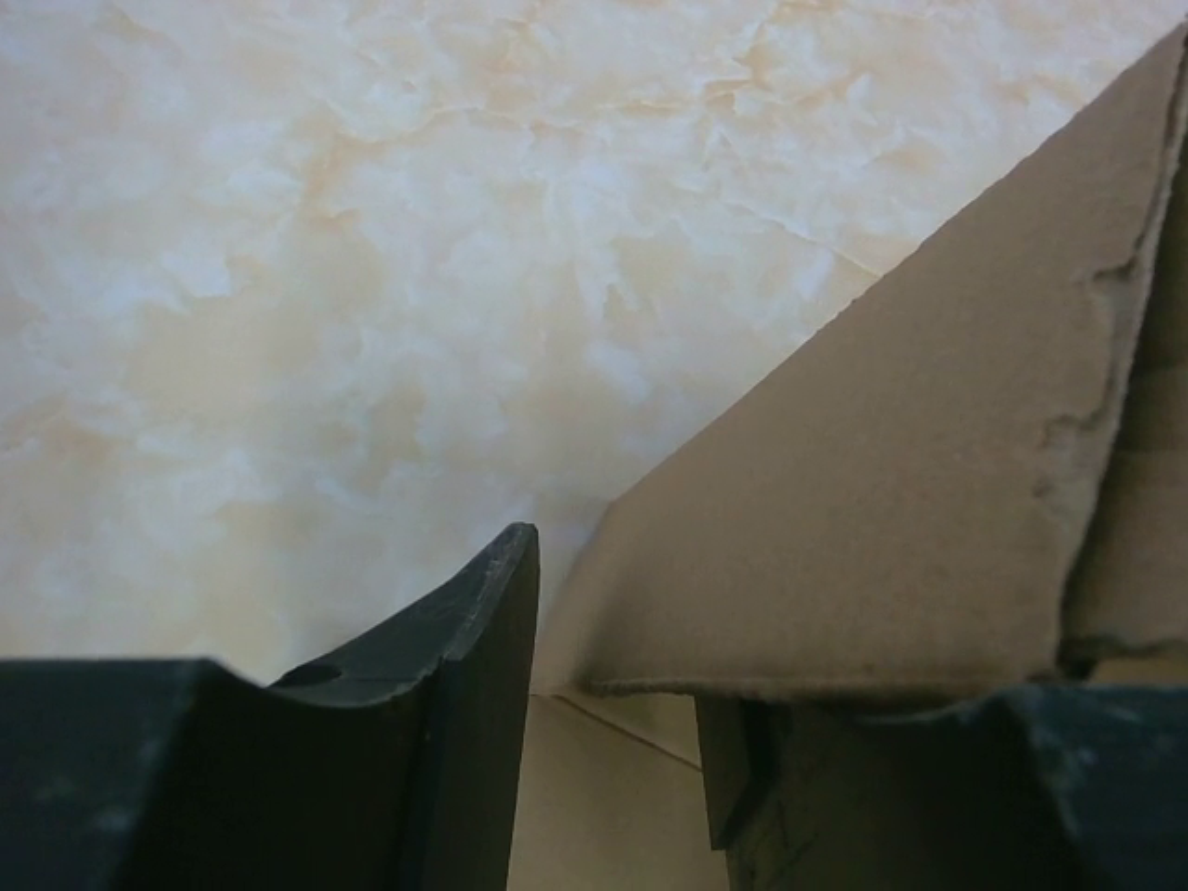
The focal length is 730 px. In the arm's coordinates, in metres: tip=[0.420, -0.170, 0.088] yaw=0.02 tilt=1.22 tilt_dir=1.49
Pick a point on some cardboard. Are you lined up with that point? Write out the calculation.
Cardboard: at (867, 533)
Where the gripper would land if lowered vertically: (548, 587)
Error right in the picture ≈ 0.009 m
Error up in the picture ≈ -0.014 m (measured in the arm's xy plane; from this camera angle, the point appears above the landing spot)
Picture right, in the arm's axes = (cos(yaw), sin(yaw)) = (cos(0.02), sin(0.02)) = (1.000, 0.020)
Picture up, in the arm's axes = (-sin(yaw), cos(yaw)) = (-0.020, 1.000)
Move = error right × picture right + error up × picture up = 0.009 × (1.000, 0.020) + (-0.014) × (-0.020, 1.000) = (0.009, -0.014) m
Target = tip + move = (0.420, -0.170) + (0.009, -0.014) = (0.429, -0.184) m
Distance to move = √(0.009² + (-0.014)²) = 0.017 m
Lined up (within 0.02 m)? 0.017 < 0.02, so yes
